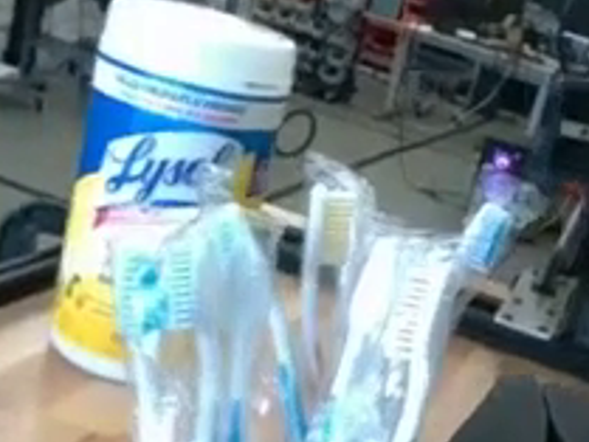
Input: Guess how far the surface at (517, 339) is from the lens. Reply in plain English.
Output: The depth of the surface at (517, 339) is 58.4 cm.
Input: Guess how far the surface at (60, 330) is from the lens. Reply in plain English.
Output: The depth of the surface at (60, 330) is 49.0 cm.
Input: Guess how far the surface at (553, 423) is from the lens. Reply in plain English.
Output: The depth of the surface at (553, 423) is 8.9 cm.
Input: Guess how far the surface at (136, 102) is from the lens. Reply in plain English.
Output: The depth of the surface at (136, 102) is 50.9 cm.
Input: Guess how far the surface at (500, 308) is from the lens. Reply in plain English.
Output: The depth of the surface at (500, 308) is 61.6 cm.
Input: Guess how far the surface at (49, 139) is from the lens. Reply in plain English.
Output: The depth of the surface at (49, 139) is 329.3 cm.
